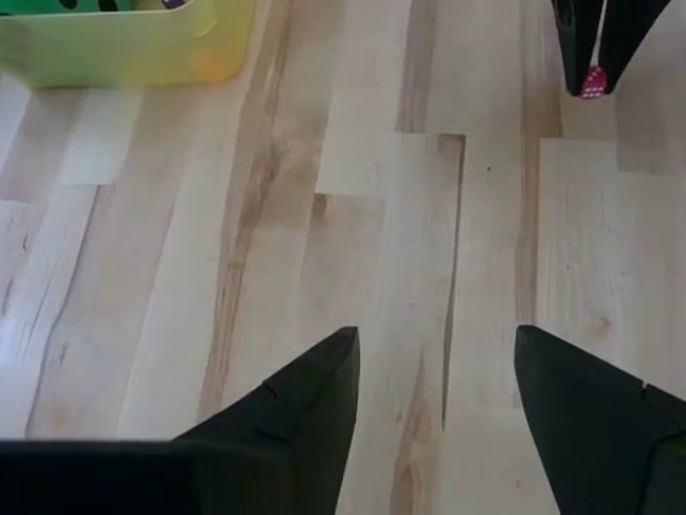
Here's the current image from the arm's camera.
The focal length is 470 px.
Question: Move the end effector until it points at the yellow bin at [180, 45] — how far in each direction, sideways and vertical, in cm? Reply in plain English.
Answer: Pointing the fingers straight at the yellow bin at [180, 45] calls for a shift of 14.0 cm left and 8.3 cm up.

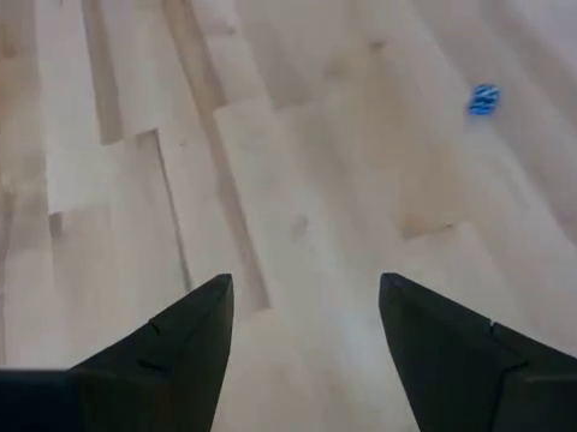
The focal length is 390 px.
Question: Move the end effector until it points at the small blue die at [485, 97] — how far in each direction, sideways and vertical, in cm? Reply in plain English.
Answer: Pointing the fingers straight at the small blue die at [485, 97] calls for a shift of 13.0 cm right and 4.4 cm up.

